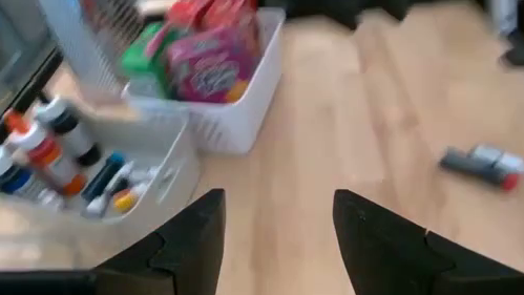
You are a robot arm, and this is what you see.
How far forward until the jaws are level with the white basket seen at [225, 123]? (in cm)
The white basket seen at [225, 123] is 25.0 centimetres ahead.
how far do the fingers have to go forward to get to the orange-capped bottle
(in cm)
Approximately 22.8 centimetres.
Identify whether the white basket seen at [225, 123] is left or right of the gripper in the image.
From what I can see, left.
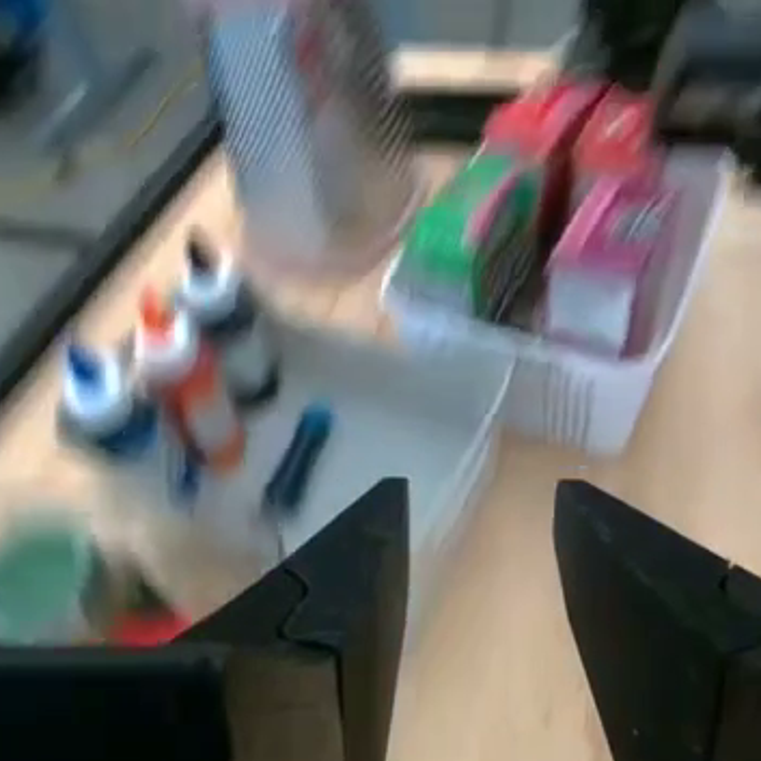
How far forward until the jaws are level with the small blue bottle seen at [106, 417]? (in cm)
The small blue bottle seen at [106, 417] is 20.3 centimetres ahead.
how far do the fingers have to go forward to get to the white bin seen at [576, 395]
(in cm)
Approximately 22.0 centimetres.
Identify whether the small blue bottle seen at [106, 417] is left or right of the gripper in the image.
From what I can see, left.
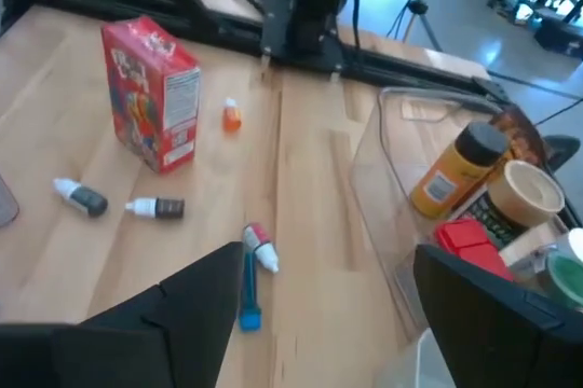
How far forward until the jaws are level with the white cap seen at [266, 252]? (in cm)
The white cap seen at [266, 252] is 17.5 centimetres ahead.
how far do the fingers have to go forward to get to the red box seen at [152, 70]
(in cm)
Approximately 18.7 centimetres.
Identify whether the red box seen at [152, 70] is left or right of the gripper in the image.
From what I can see, left.
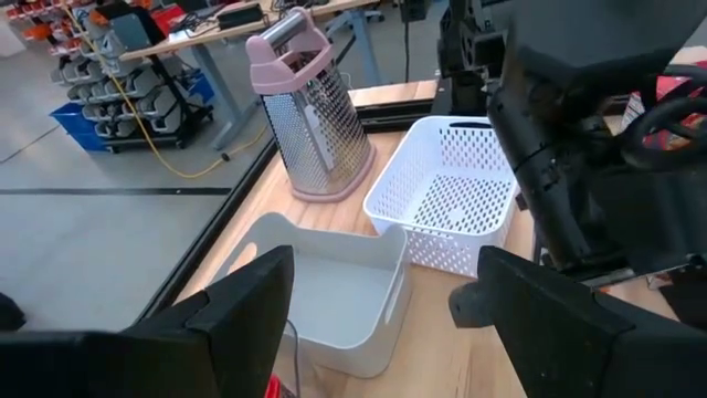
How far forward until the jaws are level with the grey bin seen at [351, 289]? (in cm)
The grey bin seen at [351, 289] is 26.5 centimetres ahead.
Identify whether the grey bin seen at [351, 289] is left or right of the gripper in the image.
From what I can see, left.
